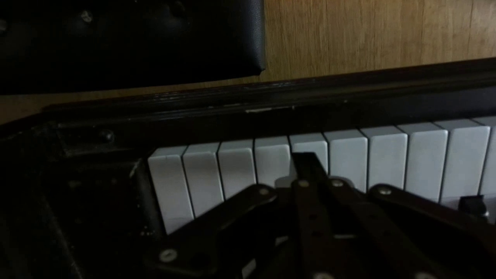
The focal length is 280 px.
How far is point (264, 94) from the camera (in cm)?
20.3
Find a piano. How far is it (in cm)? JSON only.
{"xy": [123, 165], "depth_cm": 17.7}
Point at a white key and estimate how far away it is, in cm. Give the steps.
Location: (164, 160)
Edge pixels: (155, 192), (187, 188)
Span in pixels = sqrt((187 - 155)**2 + (192 - 188)**2) = 32 px
True span ~ 2.2 cm
Distance from the camera = focal length * true span / span in pixels = 280 * 2.2 / 32 = 19.2 cm
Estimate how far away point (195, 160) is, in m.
0.180
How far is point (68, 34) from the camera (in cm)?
42.4
